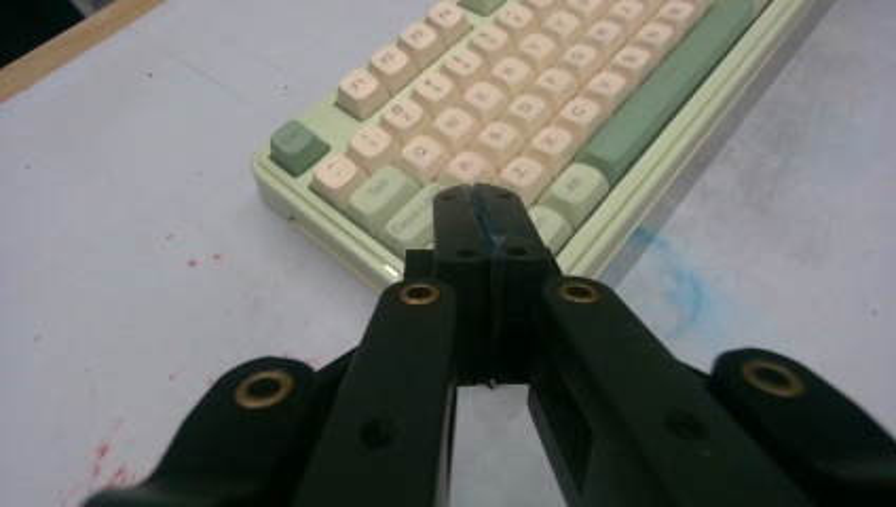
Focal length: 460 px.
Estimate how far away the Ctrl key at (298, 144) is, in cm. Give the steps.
Actual size ≈ 1.8 cm
Edge pixels: (282, 165), (310, 131)
Apparent size = sqrt((310 - 282)^2 + (165 - 131)^2) = 44 px
Distance from the camera = focal length * actual size / apparent size = 460 * 1.8 / 44 = 18.8 cm
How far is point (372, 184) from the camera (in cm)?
17.4
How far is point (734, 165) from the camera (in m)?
0.192
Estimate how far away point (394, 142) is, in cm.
18.4
